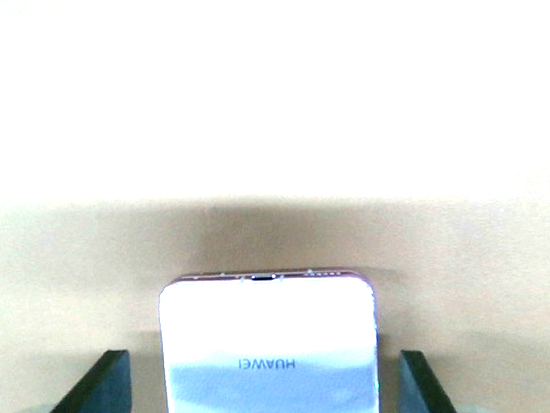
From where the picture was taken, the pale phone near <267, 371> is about 16cm away.
